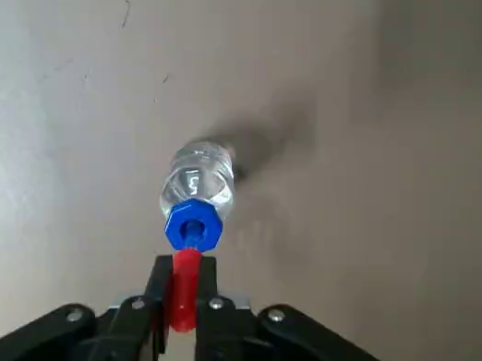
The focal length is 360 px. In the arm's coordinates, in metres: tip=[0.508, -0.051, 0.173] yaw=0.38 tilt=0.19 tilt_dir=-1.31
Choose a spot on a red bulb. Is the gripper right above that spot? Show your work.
Red bulb: pixel (185, 290)
Going straight down, the gripper lands at: (195, 204)
Error right in the picture ≈ 0.001 m
Error up in the picture ≈ 0.009 m (measured in the arm's xy plane; from this camera angle, the point appears below the landing spot)
Picture right, in the arm's axes = (cos(yaw), sin(yaw)) = (cos(0.38), sin(0.38)) = (0.929, 0.371)
Picture up, in the arm's axes = (-sin(yaw), cos(yaw)) = (-0.371, 0.929)
Move = error right × picture right + error up × picture up = 0.001 × (0.929, 0.371) + 0.009 × (-0.371, 0.929) = (-0.002, 0.009) m
New position = tip + move = (0.508, -0.051) + (-0.002, 0.009) = (0.506, -0.042) m
Length of the move = √((-0.002)² + 0.009²) = 0.009 m
Lined up (within 0.02 m)? 0.009 < 0.02, so yes
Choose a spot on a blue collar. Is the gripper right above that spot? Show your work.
Blue collar: pixel (192, 224)
Going straight down, the gripper lands at: (195, 204)
Error right in the picture ≈ -0.003 m
Error up in the picture ≈ -0.015 m
Picture right, in the arm's axes = (cos(yaw), sin(yaw)) = (cos(0.38), sin(0.38)) = (0.929, 0.371)
Picture up, in the arm's axes = (-sin(yaw), cos(yaw)) = (-0.371, 0.929)
Move = error right × picture right + error up × picture up = -0.003 × (0.929, 0.371) + (-0.015) × (-0.371, 0.929) = (0.003, -0.015) m
New position = tip + move = (0.508, -0.051) + (0.003, -0.015) = (0.511, -0.066) m
Length of the move = √(0.003² + (-0.015)²) = 0.015 m
Lined up (within 0.02 m)? 0.015 < 0.02, so yes
